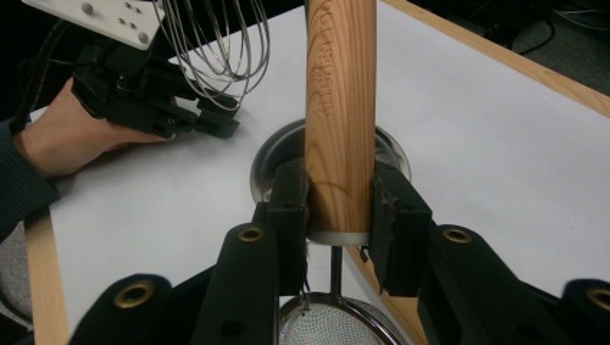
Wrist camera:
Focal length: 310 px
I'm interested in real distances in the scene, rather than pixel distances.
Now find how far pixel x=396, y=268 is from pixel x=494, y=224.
22 cm.

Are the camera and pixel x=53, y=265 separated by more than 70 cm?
No.

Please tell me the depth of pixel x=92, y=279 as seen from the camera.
25 cm.

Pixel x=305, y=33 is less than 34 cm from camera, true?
No.

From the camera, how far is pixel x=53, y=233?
28 cm.

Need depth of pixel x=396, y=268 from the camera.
8 cm.

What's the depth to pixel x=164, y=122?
28 cm.

